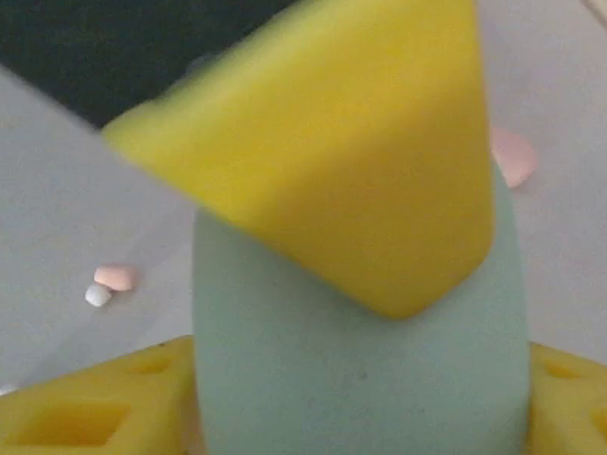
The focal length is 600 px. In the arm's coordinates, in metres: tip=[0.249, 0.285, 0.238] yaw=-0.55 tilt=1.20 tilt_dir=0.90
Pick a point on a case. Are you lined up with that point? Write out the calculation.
Case: at (358, 397)
Where the gripper would land, going straight down: (355, 365)
Error right in the image ≈ -0.004 m
Error up in the image ≈ -0.009 m
Image right, in the arm's axes = (cos(yaw), sin(yaw)) = (cos(-0.55), sin(-0.55)) = (0.853, -0.523)
Image up, in the arm's axes = (-sin(yaw), cos(yaw)) = (0.523, 0.853)
Move = error right × image right + error up × image up = -0.004 × (0.853, -0.523) + (-0.009) × (0.523, 0.853) = (-0.008, -0.006) m
Goal = tip + move = (0.249, 0.285) + (-0.008, -0.006) = (0.241, 0.279) m
Distance to move = √((-0.008)² + (-0.006)²) = 0.010 m
Lined up (within 0.02 m)? 0.010 < 0.02, so yes
